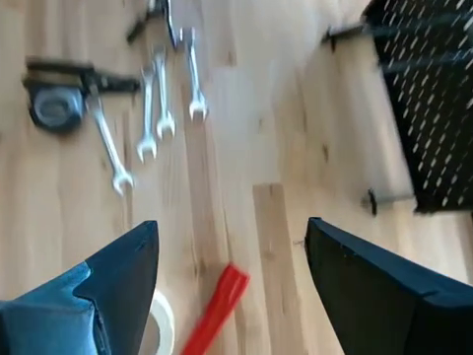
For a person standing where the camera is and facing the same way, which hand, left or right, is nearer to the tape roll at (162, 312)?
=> left
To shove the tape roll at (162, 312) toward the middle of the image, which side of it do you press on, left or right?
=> left
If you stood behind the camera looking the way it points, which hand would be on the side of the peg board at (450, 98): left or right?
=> right
